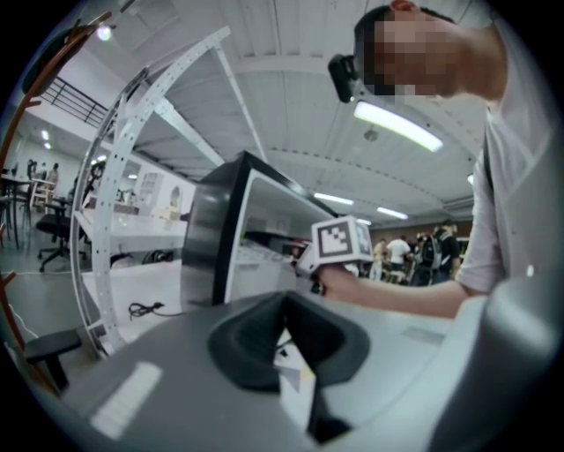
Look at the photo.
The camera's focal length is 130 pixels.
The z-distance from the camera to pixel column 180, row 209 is 3324 mm.
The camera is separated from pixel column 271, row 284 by 546 mm.
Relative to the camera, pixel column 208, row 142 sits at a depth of 1091 mm.
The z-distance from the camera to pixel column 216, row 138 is 1007 mm.
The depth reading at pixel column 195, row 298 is 237 mm.
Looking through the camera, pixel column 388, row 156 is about 1906 mm away.
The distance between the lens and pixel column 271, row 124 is 1942 mm.
